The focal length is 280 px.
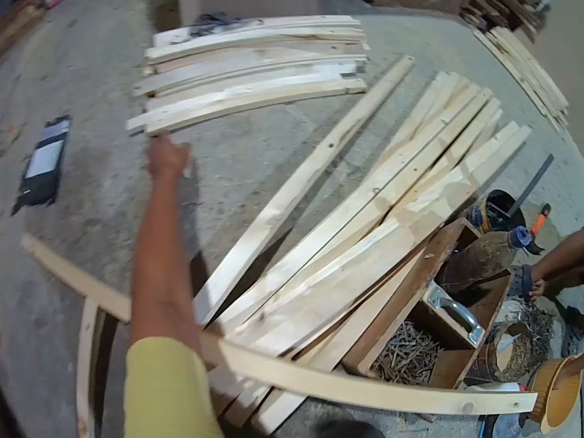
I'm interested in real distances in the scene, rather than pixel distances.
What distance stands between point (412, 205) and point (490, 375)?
0.370 meters

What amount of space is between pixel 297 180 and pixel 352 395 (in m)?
0.369

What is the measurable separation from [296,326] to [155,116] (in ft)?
1.815

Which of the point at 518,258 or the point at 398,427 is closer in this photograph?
the point at 398,427

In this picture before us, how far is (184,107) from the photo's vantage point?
583 mm

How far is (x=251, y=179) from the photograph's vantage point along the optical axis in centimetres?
56.0

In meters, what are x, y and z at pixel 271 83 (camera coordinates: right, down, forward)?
(-0.056, -0.332, 0.623)

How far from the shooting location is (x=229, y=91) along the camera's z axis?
1.978 feet

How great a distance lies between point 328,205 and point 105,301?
45.9cm

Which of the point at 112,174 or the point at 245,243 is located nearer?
the point at 245,243

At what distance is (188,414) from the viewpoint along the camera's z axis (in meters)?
0.168

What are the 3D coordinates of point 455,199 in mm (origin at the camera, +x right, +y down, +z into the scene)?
(337, -43, 502)

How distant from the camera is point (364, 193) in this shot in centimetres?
52.5

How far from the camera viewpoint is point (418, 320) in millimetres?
458

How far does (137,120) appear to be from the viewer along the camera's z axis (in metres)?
0.574

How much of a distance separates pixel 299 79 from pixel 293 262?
0.461 meters

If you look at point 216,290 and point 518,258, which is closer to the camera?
point 216,290

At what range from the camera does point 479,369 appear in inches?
14.68

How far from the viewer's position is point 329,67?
0.660m

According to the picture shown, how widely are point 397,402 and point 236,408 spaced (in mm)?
267

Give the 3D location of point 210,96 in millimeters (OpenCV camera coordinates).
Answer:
(-199, -290, 595)
